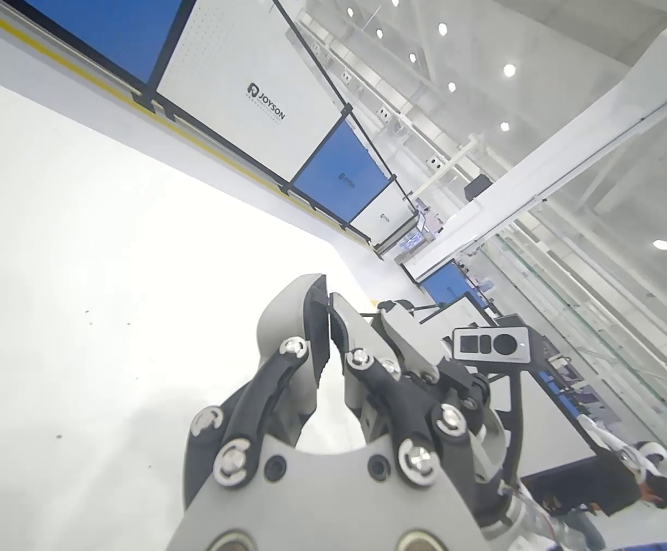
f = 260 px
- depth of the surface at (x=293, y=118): 1996 millimetres
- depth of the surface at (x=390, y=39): 5275 millimetres
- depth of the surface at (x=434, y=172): 5387 millimetres
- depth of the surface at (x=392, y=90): 5984 millimetres
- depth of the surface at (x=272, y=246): 485 millimetres
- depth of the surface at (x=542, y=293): 4886 millimetres
